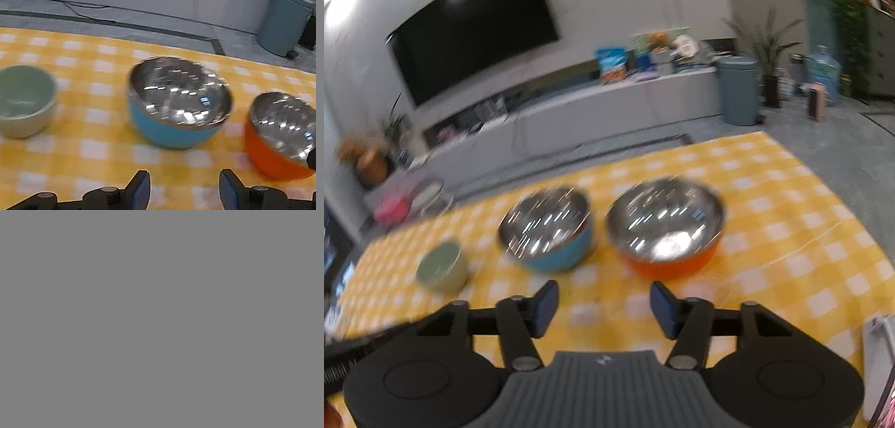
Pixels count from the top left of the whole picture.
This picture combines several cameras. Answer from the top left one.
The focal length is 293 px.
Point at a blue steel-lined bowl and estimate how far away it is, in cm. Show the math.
Position in the image: (178, 103)
Opposite edges: (127, 102), (232, 102)
Size in pixels = 232 - 127 = 105 px
Actual size ≈ 12.7 cm
Depth = focal length × actual size / size in pixels = 293 × 12.7 / 105 = 35.4 cm
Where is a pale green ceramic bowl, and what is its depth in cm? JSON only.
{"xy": [18, 105], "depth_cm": 32.2}
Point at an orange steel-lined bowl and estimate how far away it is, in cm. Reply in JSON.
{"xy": [287, 136], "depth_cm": 38.3}
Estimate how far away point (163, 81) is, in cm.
37.5
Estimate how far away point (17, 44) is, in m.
0.434
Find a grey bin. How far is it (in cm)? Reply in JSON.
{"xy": [287, 19], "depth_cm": 157.6}
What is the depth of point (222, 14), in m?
1.743
